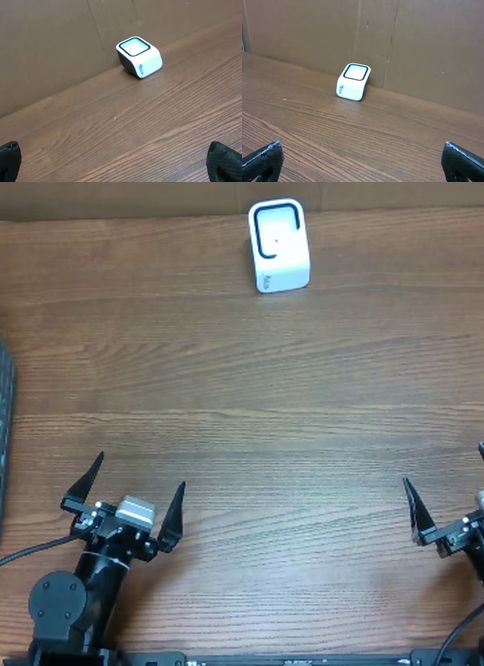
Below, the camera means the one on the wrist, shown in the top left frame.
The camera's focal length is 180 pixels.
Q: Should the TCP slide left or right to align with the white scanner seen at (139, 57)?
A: right
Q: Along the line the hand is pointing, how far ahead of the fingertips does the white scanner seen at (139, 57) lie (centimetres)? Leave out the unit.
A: 41.0
